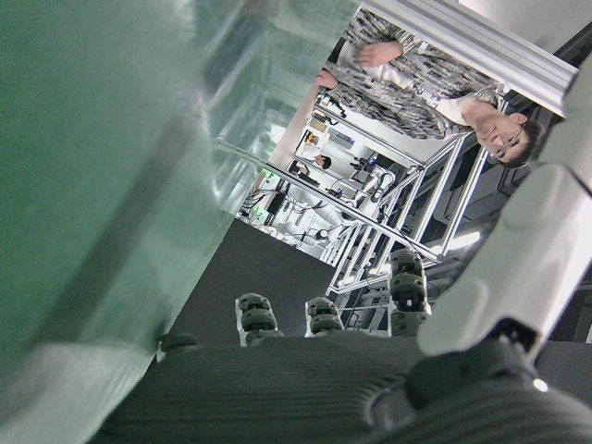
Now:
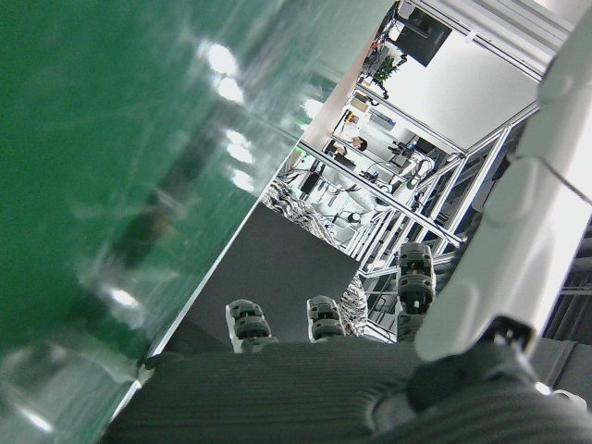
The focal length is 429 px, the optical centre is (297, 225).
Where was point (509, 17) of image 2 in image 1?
[458, 28]
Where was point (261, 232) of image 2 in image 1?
[239, 245]
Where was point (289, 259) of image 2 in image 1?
[268, 269]
